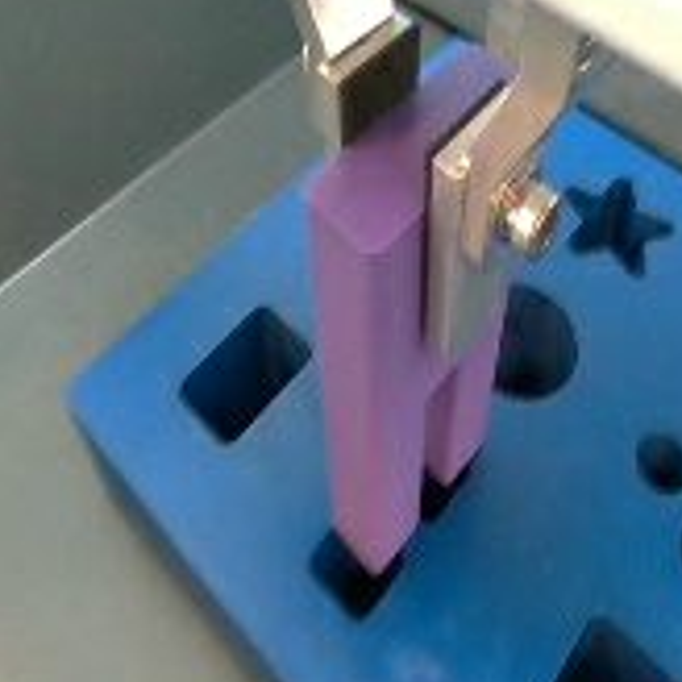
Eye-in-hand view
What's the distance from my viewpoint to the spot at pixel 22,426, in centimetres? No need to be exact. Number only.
29
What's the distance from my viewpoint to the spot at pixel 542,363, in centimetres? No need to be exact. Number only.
26
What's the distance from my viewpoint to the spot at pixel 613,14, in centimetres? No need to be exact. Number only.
7
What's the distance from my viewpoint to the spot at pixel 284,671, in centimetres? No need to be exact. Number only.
18
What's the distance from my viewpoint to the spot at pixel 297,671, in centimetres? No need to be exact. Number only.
18
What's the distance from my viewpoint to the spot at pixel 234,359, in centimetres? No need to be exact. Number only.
25
